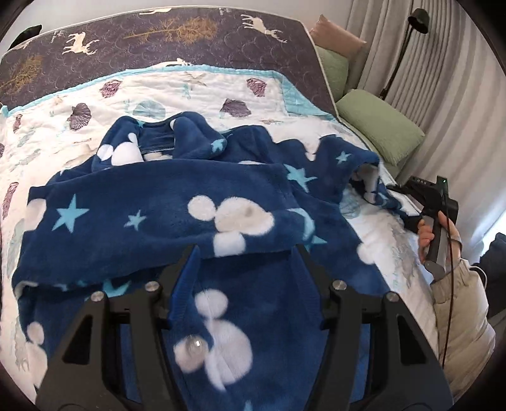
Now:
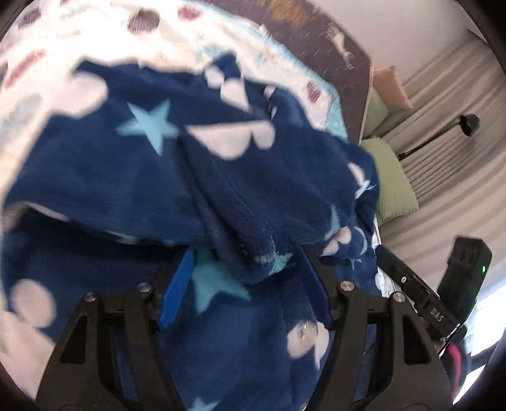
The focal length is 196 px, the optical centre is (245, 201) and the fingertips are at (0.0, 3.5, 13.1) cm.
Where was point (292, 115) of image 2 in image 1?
[187, 136]
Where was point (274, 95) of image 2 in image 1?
[175, 124]
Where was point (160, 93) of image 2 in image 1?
[66, 191]
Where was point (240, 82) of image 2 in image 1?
[129, 139]
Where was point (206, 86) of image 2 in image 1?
[99, 162]
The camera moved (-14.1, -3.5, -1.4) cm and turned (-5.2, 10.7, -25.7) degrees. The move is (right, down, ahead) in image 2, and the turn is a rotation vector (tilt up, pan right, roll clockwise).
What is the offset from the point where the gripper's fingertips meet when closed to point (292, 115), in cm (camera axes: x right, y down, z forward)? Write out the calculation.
In image 1: (187, 136)
Lens distortion: small
Corrected for the turn = (187, 136) rotated by (5.2, -10.7, 25.7) degrees = (185, 82)
Disparity in x = 185 - 292 = -107 px
Pixels from centre = 185 - 245 = -60 px
Depth = (focal length * move right - pixels from centre * move ahead) / disparity = (196 * (-14.1) - (-60) * (-1.4)) / (-107) = (-2763.6 - 84) / (-107) = -2847.6 / (-107) = 26.6 cm
Right of the camera ~ 7.0 cm
Down from the camera ~ -12.8 cm
Offset = (right, down, depth) - fingertips = (7.0, -12.8, 26.6) - (0.0, 3.5, 13.1) = (7.0, -16.3, 13.5) cm
Between the fingers? no
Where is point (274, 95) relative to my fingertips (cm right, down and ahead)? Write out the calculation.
In image 1: (175, 124)
Lens distortion: too large to triangulate
Depth by eye ~ 27.4 cm
Right of the camera ~ 4.6 cm
Down from the camera ~ -16.9 cm
Offset = (right, down, depth) - fingertips = (4.6, -16.9, 27.4) - (0.0, 3.5, 13.1) = (4.6, -20.4, 14.3) cm
Between the fingers? no
